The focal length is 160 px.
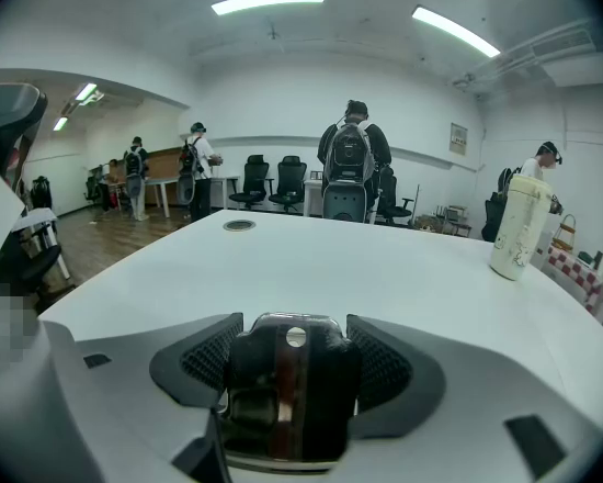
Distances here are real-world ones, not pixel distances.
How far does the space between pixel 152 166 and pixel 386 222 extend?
4.846 m

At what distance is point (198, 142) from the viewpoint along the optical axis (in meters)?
1.832

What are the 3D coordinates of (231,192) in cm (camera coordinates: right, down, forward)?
(-123.9, -86.3, 271.7)

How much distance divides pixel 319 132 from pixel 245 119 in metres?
1.265

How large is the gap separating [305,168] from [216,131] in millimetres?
1726

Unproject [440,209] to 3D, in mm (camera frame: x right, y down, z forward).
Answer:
(2666, -587, 2613)

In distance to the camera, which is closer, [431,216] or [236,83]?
[236,83]

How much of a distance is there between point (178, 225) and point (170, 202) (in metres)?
1.349

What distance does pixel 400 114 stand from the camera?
2.018 metres

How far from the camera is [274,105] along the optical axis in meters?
2.143

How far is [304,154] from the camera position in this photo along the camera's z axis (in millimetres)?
2523

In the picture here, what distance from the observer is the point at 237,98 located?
2.088 m

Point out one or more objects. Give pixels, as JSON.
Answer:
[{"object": "table", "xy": [360, 267]}]

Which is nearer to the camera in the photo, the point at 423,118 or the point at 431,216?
the point at 423,118

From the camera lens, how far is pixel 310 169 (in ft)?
8.626

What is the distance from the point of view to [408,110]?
1.964 metres

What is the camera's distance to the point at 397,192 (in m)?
2.611
